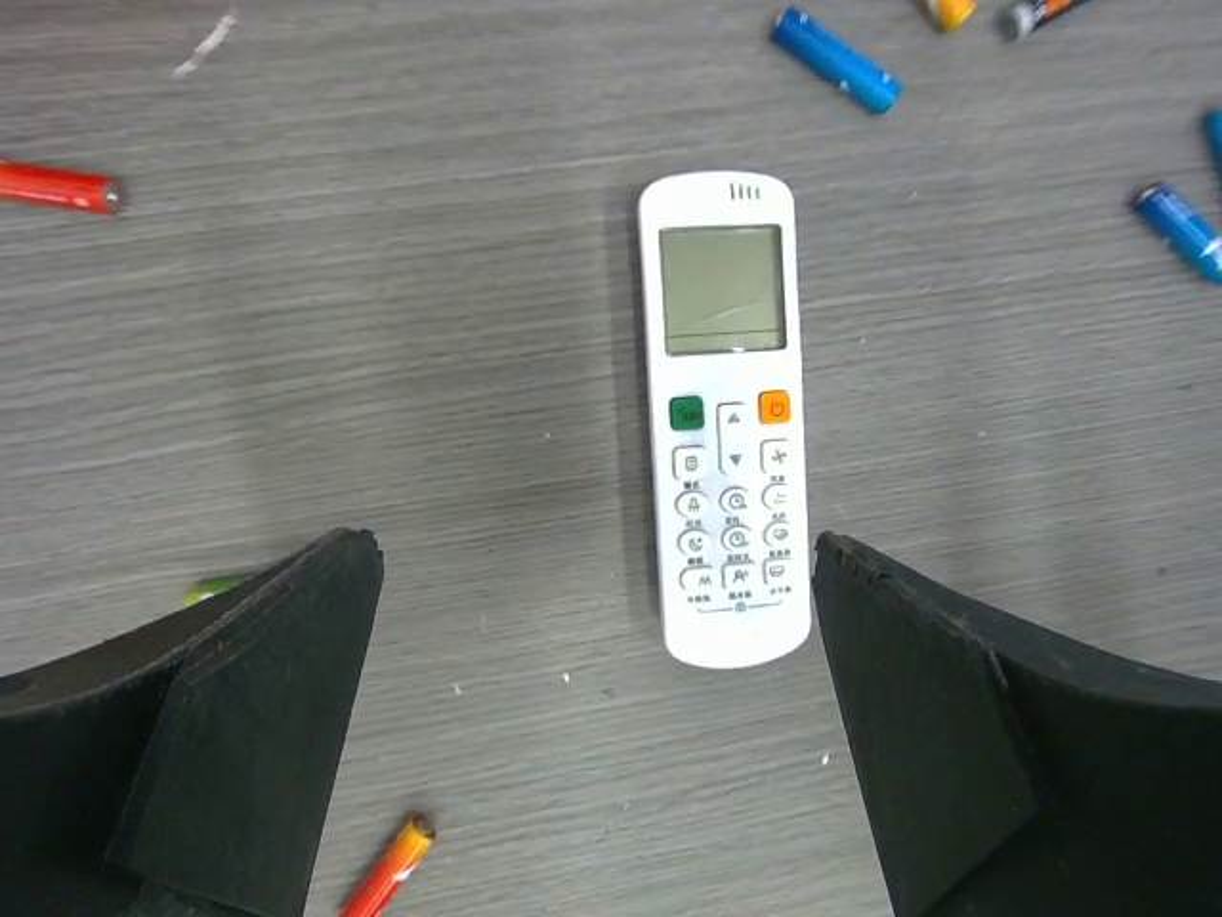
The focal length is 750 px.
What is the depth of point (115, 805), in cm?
7.1
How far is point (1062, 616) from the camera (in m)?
0.261
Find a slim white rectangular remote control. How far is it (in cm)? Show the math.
Position in the image: (726, 501)
Edges: (715, 173), (741, 667)
Size in pixels = √((741 − 715)² + (667 − 173)²) = 495 px
Actual size ≈ 14.4 cm
Distance from the camera = focal length × actual size / size in pixels = 750 × 14.4 / 495 = 21.8 cm
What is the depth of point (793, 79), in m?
0.230
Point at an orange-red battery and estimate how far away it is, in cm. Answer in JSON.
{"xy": [388, 864], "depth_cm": 23.0}
